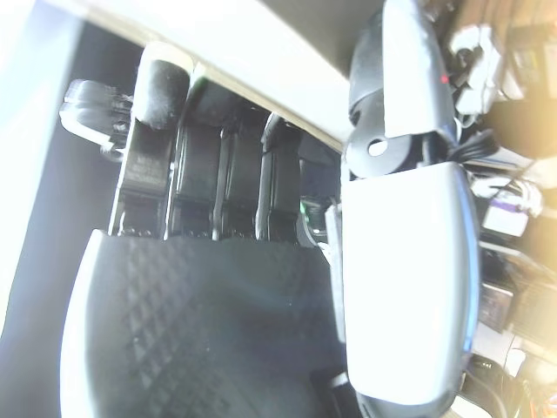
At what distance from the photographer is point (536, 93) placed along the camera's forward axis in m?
0.68

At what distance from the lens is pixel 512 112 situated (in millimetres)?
764

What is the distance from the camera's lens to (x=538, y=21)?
551 mm

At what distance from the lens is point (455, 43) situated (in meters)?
0.68

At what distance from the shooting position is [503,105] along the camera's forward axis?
75.6 centimetres

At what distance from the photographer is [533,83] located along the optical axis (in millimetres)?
652

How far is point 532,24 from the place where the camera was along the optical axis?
0.56 metres

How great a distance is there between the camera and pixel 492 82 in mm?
677
